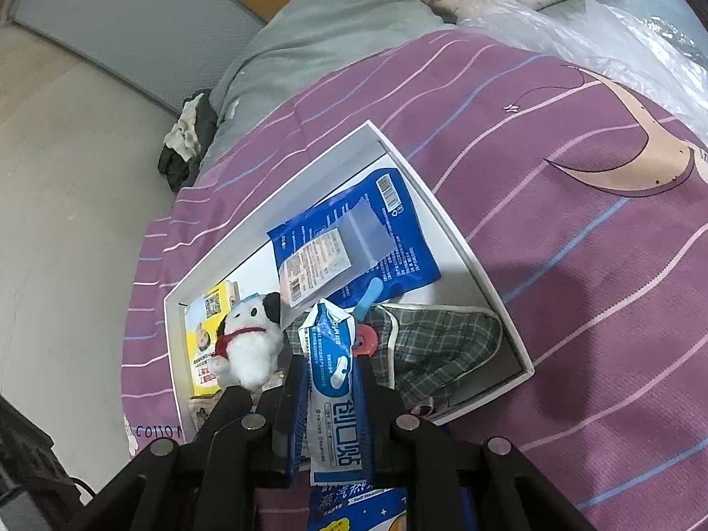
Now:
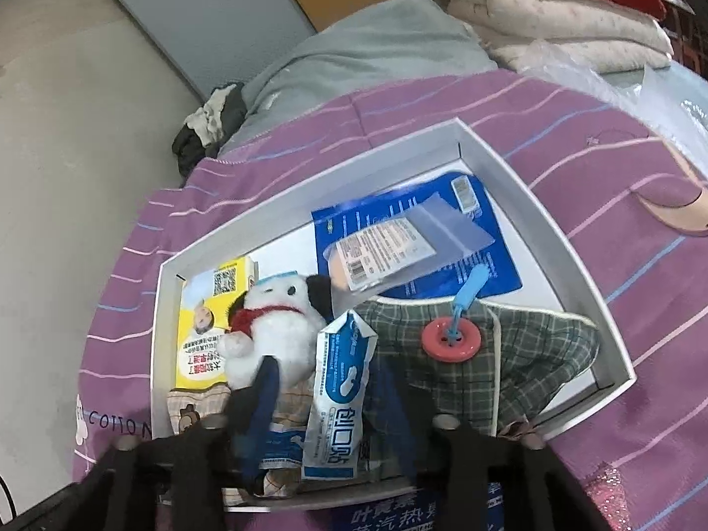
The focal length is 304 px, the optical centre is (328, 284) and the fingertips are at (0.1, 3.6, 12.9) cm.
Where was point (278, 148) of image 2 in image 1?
[239, 170]
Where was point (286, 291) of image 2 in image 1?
[249, 313]
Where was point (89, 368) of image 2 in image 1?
[128, 392]
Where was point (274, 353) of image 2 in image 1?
[244, 366]
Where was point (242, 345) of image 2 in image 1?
[220, 366]
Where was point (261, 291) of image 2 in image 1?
[233, 316]
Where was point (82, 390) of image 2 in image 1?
[127, 410]
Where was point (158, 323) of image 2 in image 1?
[171, 347]
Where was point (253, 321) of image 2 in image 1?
[227, 345]
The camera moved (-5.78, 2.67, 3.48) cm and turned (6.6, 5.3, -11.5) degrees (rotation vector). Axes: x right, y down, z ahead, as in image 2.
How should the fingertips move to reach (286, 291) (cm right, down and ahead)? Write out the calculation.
In image 1: (249, 313)
Lens distortion: small
With the camera's turn undone = (249, 313) rotated by (-6.6, -5.3, 11.5) degrees = (209, 330)
Shift in x = 209 - 286 = -77 px
Pixels from centre = 209 - 328 = -119 px
Depth = (focal length * move right - pixels from centre * move ahead) / shift = (304 * (-5.78) - (-119) * 3.48) / (-77) = (-1757.12 - (-414.12)) / (-77) = -1343 / (-77) = 17.4 cm
Right of the camera = (x - centre x) * depth / focal length = (286 - 328) * 17.4 / 304 = -2.4 cm
Down from the camera = (y - centre y) * depth / focal length = (291 - 284) * 17.4 / 304 = 0.4 cm
Offset = (right, down, depth) - fingertips = (-2.4, 0.4, 17.4) - (0.1, 3.6, 12.9) = (-2.5, -3.2, 4.5) cm
Would the fingertips close on that exact spot? no
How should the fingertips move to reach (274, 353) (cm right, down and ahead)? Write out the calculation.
In image 1: (244, 366)
Lens distortion: too large to triangulate
Depth: about 13.9 cm
Right of the camera = (x - centre x) * depth / focal length = (274 - 328) * 13.9 / 304 = -2.5 cm
Down from the camera = (y - centre y) * depth / focal length = (353 - 284) * 13.9 / 304 = 3.2 cm
Offset = (right, down, depth) - fingertips = (-2.5, 3.2, 13.9) - (0.1, 3.6, 12.9) = (-2.6, -0.4, 1.0) cm
Would the fingertips close on that exact spot? maybe
